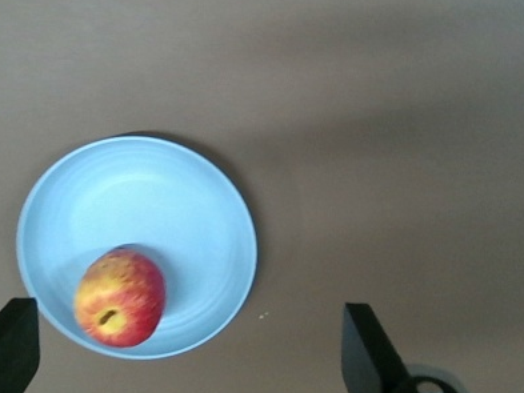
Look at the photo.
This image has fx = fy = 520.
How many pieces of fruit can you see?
I can see one piece of fruit.

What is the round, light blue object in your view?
A plate

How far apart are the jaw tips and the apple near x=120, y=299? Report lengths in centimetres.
25.0 cm

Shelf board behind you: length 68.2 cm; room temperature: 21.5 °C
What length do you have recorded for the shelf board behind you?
68.2 cm

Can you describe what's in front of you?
A red and yellow apple sits on a light blue plate, toward the plate's lower edge. The plate rests on a plain grey-brown surface, and two dark gripper fingers show at the bottom of the view.

